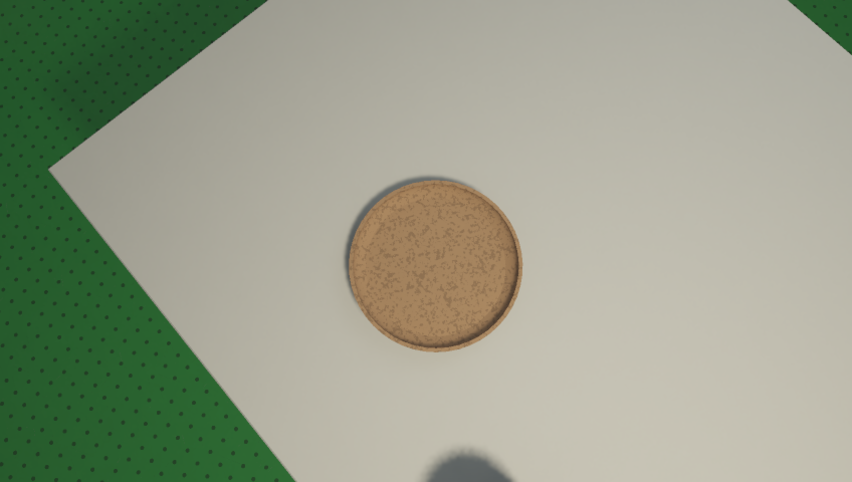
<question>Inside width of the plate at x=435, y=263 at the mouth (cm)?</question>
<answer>16.0</answer>
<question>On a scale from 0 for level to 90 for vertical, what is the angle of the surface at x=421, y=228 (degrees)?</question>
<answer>0</answer>
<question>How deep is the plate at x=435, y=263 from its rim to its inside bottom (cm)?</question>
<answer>1.2</answer>
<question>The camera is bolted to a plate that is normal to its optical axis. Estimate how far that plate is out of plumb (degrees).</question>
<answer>79</answer>
